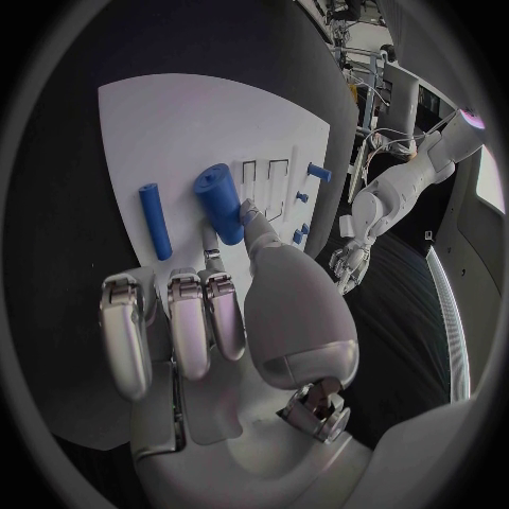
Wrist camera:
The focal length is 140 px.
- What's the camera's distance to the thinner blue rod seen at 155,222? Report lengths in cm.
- Somewhere near 9.4 cm.
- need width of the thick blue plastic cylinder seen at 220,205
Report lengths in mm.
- Close to 31 mm.
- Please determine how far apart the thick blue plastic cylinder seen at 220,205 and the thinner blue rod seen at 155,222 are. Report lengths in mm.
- Just about 53 mm.
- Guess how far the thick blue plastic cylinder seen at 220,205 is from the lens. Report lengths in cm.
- I'd say 11.5 cm.
